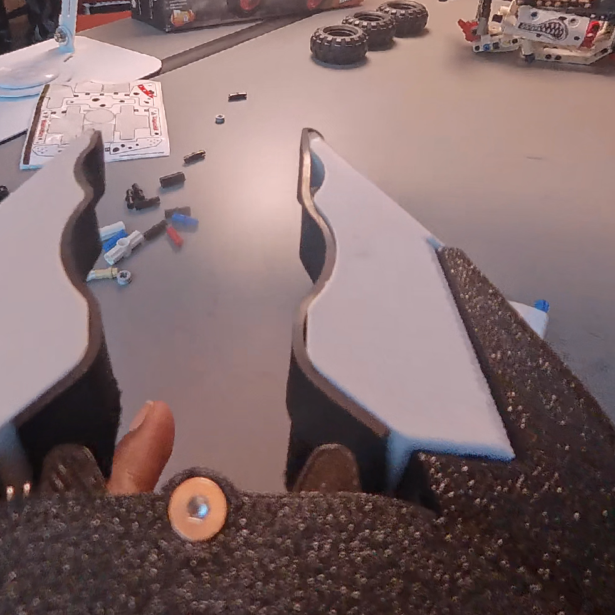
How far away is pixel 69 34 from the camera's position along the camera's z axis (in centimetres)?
43.1

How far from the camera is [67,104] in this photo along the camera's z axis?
0.36m

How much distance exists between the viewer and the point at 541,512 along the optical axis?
0.07 metres

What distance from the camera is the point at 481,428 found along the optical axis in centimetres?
7.5

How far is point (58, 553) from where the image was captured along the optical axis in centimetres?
5.2

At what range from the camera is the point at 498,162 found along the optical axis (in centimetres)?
36.2

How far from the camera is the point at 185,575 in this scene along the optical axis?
0.05m

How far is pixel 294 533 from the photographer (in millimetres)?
58

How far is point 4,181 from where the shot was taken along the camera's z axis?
0.996ft
